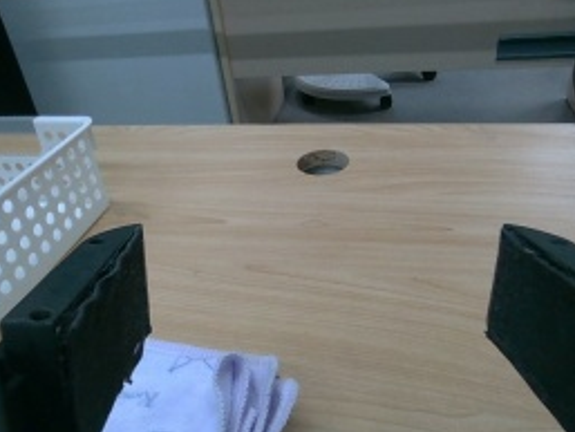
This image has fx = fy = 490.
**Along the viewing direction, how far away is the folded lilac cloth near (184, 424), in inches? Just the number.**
8.7

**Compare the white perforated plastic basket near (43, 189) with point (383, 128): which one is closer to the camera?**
white perforated plastic basket near (43, 189)

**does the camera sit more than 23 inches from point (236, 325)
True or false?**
false

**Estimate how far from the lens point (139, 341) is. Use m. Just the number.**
0.093

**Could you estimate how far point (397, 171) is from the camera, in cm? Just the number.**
43.5

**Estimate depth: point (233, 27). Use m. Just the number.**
1.452

